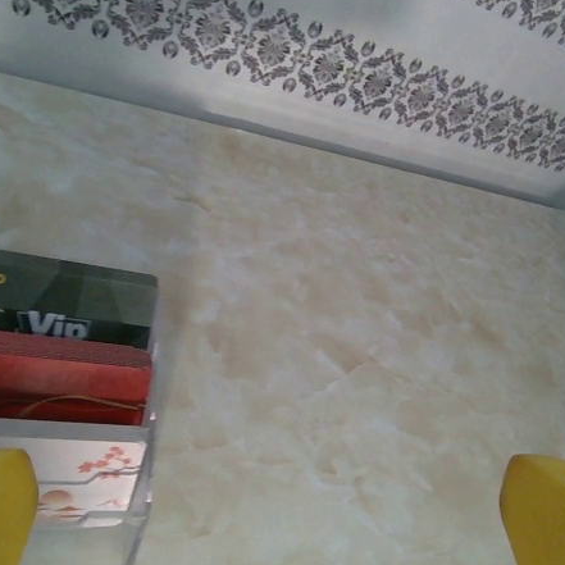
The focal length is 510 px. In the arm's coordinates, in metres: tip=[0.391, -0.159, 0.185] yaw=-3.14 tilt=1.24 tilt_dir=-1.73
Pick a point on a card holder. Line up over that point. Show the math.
Card holder: pixel (86, 556)
Spot straight below the gripper: below the picture
Offset right in the picture: about -0.010 m
Offset up in the picture: about 0.025 m
Picture right, in the arm's axes = (cos(yaw), sin(yaw)) = (cos(-3.14), sin(-3.14)) = (-1.000, -0.002)
Picture up, in the arm's axes = (-sin(yaw), cos(yaw)) = (0.002, -1.000)
Move = offset right * picture right + offset up * picture up = -0.010 * (-1.000, -0.002) + 0.025 * (0.002, -1.000) = (0.010, -0.025) m
New position = tip + move = (0.391, -0.159) + (0.010, -0.025) = (0.401, -0.184) m
Length of the move = sqrt(0.010^2 + (-0.025)^2) = 0.027 m
Lined up to begin with (within 0.02 m)? 0.027 >= 0.02, so no
